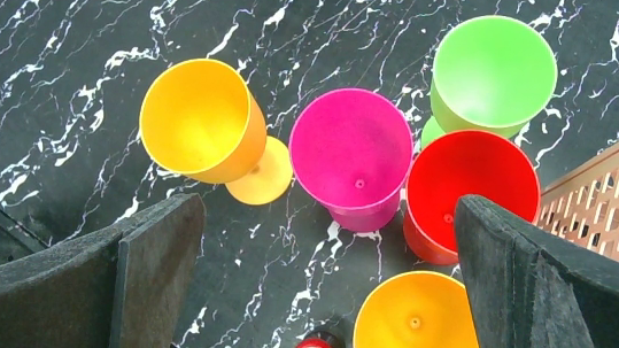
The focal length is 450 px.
Does the right side of the frame lie nearer to the yellow bowl near (415, 343) than the left side does?

yes

Before grasping, the arm should get the yellow bowl near (415, 343) into the image centre. Should the camera yaw right or left?

right

